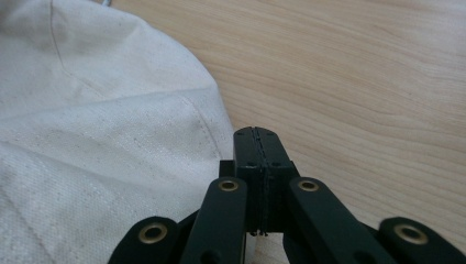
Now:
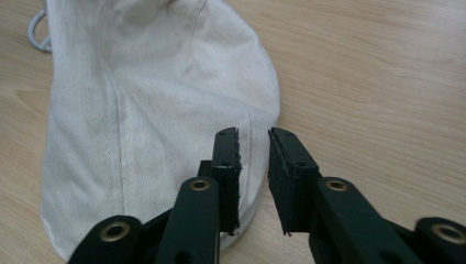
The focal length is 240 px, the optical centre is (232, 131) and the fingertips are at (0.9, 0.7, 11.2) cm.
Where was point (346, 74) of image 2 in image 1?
[364, 74]
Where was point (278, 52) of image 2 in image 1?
[276, 46]
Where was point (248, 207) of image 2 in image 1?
out of view
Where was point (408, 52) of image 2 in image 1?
[445, 45]
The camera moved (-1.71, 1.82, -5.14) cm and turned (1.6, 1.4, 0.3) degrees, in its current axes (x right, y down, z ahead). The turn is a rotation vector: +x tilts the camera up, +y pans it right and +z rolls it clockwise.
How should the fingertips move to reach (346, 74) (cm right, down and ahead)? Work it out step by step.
In image 1: (364, 74)
Lens distortion: small
With the camera's turn undone = (364, 74) rotated by (-1.6, -1.4, -0.3) degrees = (355, 81)
Parallax in x = 355 - 346 = 9 px, too small to triangulate
Estimated depth ≈ 24.3 cm
Right of the camera ≈ 11.7 cm
Down from the camera ≈ -5.9 cm
From the fingertips = (right, down, depth) - fingertips = (11.7, -5.9, 24.3) - (0.9, 0.7, 11.2) = (10.8, -6.6, 13.1) cm
If I closed now, would that point be between the fingertips? no
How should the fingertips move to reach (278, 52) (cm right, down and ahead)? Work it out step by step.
In image 1: (276, 46)
Lens distortion: small
With the camera's turn undone = (276, 46) rotated by (-1.6, -1.4, -0.3) degrees = (269, 54)
Parallax in x = 269 - 278 = -9 px, too small to triangulate
Estimated depth ≈ 26.5 cm
Right of the camera = (x - centre x) × depth / focal length = (278 - 232) × 26.5 / 240 = 5.1 cm
Down from the camera = (y - centre y) × depth / focal length = (52 - 131) × 26.5 / 240 = -8.7 cm
From the fingertips = (right, down, depth) - fingertips = (5.1, -8.7, 26.5) - (0.9, 0.7, 11.2) = (4.2, -9.4, 15.3) cm
If I closed now, would that point be between the fingertips? no
